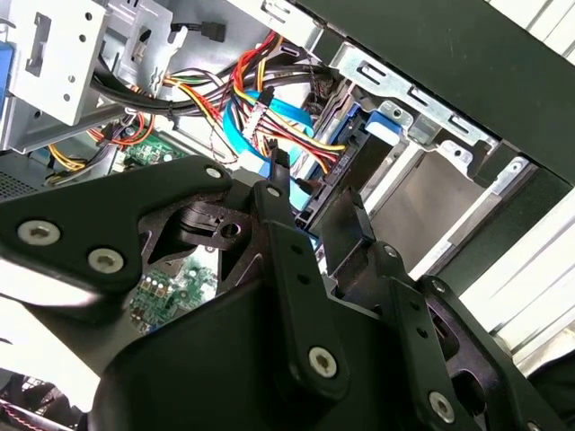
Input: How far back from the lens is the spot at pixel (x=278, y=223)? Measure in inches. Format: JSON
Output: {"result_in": 4.0}
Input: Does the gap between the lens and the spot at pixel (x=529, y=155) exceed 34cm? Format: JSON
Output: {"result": false}
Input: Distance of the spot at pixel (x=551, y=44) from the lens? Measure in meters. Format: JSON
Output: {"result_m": 0.283}
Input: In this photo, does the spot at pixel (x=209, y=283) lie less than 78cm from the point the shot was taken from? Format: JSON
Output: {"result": true}
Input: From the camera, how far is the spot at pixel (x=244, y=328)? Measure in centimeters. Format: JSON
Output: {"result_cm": 7.3}
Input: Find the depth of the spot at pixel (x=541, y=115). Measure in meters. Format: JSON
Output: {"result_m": 0.144}
